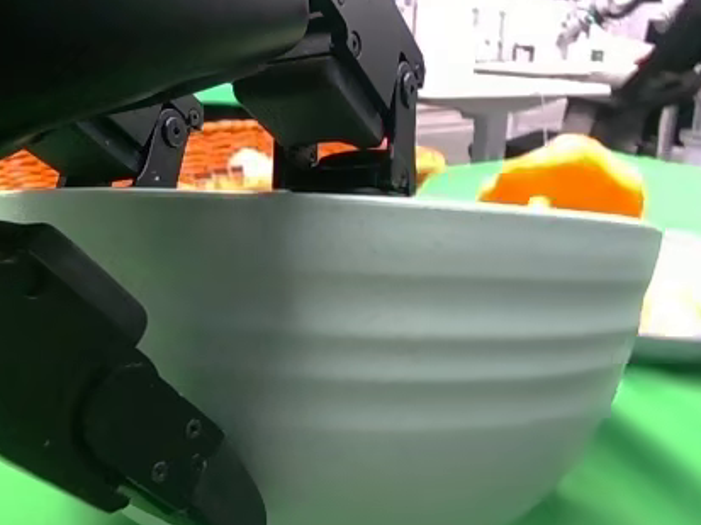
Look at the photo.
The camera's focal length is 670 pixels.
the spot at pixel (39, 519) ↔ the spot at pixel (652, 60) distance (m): 2.121
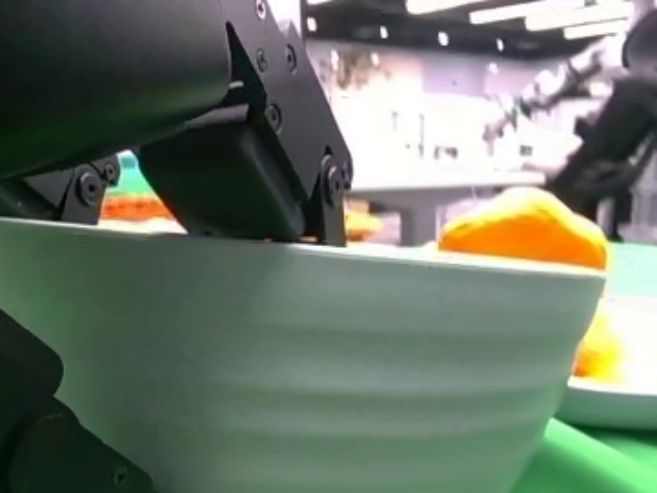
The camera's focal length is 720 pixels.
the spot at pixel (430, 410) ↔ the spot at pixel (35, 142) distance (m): 0.099
